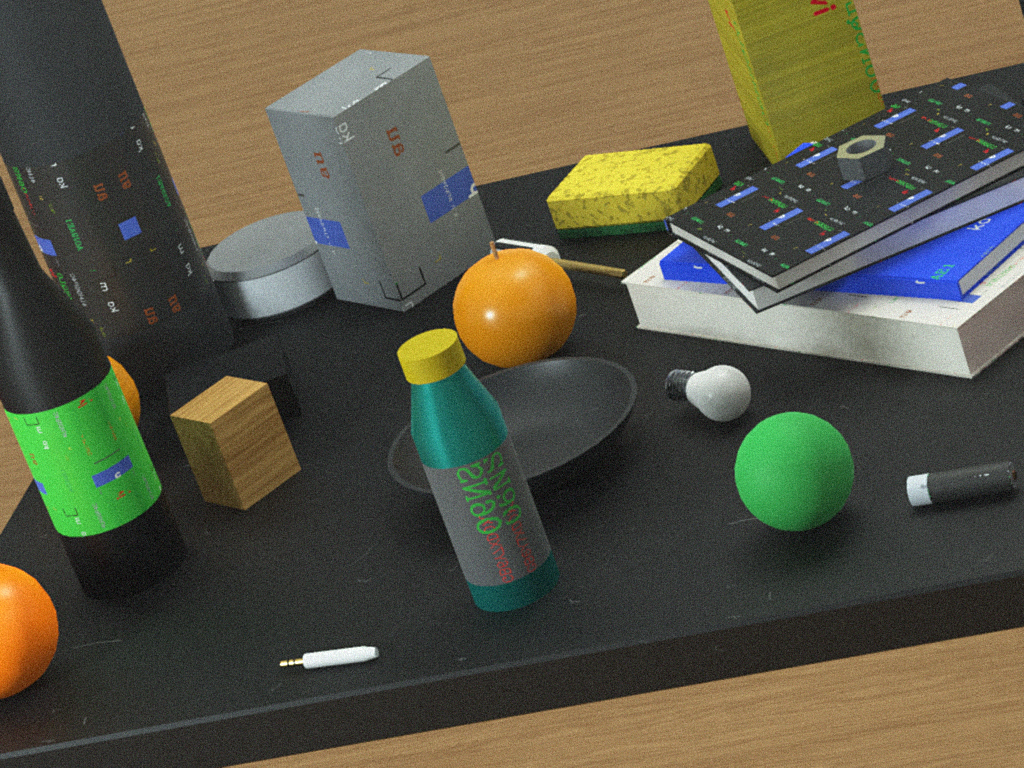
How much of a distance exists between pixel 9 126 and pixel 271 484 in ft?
0.911

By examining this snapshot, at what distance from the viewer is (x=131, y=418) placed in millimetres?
1833

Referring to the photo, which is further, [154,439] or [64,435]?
[154,439]

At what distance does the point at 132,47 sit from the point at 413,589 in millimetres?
3357

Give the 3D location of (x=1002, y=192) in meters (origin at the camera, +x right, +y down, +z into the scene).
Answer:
(0.255, -0.100, 1.820)

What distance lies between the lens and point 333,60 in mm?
4688

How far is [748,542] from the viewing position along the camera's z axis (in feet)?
5.521

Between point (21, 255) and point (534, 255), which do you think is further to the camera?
point (534, 255)

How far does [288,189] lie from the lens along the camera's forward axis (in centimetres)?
431.3

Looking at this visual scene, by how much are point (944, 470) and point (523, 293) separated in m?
0.311

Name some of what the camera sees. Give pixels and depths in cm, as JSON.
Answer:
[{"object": "plug", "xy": [333, 657], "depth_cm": 170.1}, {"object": "ball", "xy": [794, 471], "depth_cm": 164.1}]

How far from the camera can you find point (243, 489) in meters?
1.890

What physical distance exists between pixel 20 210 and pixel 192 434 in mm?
2720

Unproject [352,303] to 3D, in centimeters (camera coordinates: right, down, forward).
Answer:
(-9.6, -4.8, 209.8)

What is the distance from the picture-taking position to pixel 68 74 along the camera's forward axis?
199.2 centimetres

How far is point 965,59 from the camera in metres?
3.990

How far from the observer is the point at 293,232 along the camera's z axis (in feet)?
6.997

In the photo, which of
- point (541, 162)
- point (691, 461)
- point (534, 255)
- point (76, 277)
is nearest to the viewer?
point (691, 461)
